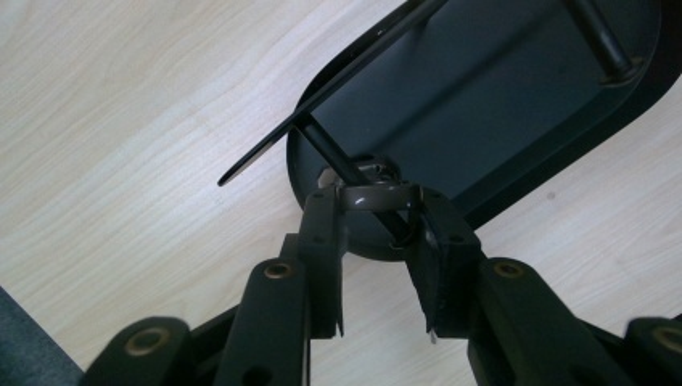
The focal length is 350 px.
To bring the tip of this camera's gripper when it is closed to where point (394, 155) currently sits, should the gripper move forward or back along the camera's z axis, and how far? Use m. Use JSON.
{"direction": "forward", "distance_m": 0.150}

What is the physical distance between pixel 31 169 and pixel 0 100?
0.053 meters

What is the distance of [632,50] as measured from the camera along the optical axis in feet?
0.818

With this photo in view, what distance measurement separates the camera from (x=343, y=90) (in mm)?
254

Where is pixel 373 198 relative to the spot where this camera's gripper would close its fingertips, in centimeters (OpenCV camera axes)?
(0.0, -0.6, -0.8)

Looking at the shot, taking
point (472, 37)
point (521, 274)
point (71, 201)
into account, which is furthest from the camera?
point (71, 201)

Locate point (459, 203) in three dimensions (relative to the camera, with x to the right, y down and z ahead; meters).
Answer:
(0.091, 0.008, 0.271)

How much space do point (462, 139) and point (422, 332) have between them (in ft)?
0.531

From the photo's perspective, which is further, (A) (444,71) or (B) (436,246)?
(A) (444,71)

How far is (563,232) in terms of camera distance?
277mm

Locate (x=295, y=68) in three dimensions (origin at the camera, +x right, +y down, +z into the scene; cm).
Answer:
(-3.3, -9.0, 25.2)

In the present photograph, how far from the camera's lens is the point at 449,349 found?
0.969 ft

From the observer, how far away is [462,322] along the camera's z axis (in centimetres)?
8.0

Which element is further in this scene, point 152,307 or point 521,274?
point 152,307

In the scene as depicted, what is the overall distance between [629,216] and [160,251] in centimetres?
37.4

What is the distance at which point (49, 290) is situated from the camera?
0.284 meters

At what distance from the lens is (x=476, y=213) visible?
0.271m

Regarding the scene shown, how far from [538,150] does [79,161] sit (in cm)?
34.8

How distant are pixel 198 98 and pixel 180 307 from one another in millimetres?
170

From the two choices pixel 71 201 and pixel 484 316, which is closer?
pixel 484 316

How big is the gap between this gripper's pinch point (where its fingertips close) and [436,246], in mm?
36

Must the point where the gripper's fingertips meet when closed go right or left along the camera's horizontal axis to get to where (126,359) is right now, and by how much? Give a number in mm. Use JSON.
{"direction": "left", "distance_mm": 41}

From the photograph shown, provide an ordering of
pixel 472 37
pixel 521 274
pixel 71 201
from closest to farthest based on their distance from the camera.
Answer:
pixel 521 274
pixel 472 37
pixel 71 201

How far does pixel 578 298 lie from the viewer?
0.287 meters

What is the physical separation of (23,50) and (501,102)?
1.139 feet

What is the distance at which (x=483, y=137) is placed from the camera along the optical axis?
0.261 metres

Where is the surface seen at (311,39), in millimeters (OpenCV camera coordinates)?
(-21, -110, 248)
